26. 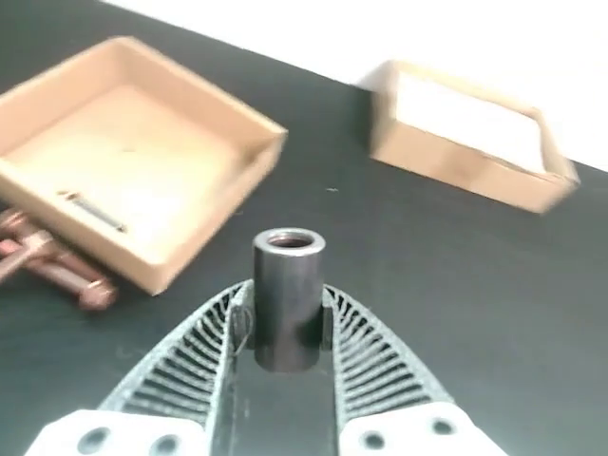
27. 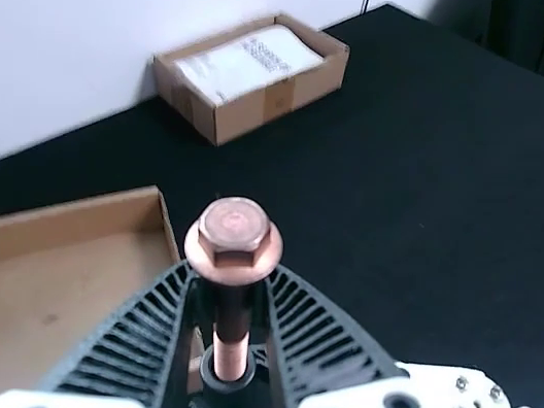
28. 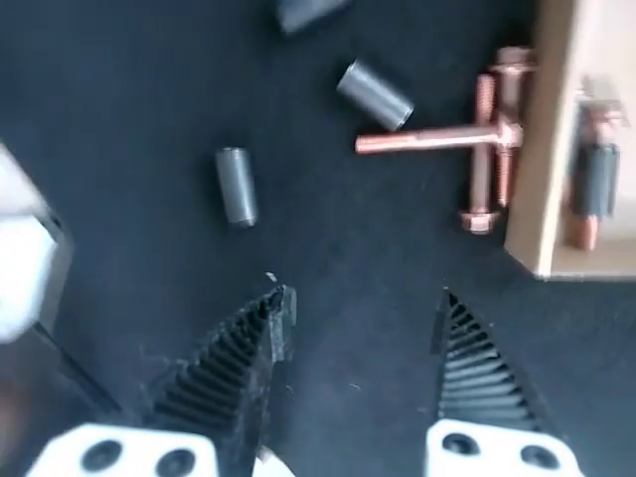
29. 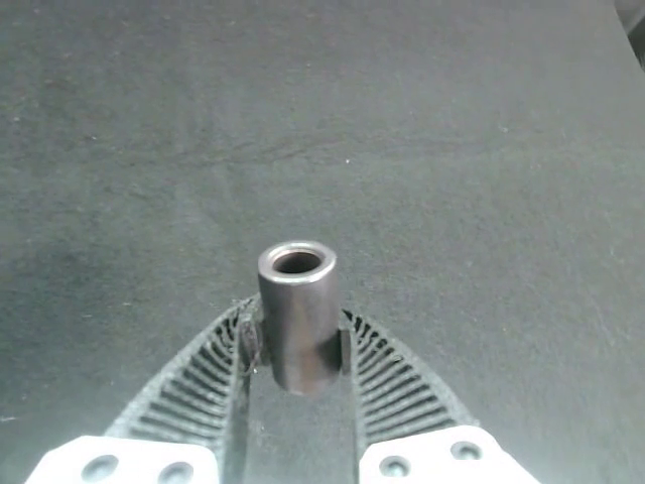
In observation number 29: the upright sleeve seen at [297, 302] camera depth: 11.1 centimetres.
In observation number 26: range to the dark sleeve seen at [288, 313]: 11.8 centimetres.
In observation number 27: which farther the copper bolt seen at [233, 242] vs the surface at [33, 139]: The surface at [33, 139].
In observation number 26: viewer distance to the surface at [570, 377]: 34.5 centimetres.
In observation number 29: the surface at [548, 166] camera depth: 33.9 centimetres.
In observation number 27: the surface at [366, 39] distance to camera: 64.5 centimetres.
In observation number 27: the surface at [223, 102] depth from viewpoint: 42.2 centimetres.
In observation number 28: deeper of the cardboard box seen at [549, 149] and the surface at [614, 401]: The surface at [614, 401].
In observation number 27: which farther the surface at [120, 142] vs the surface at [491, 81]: The surface at [491, 81].
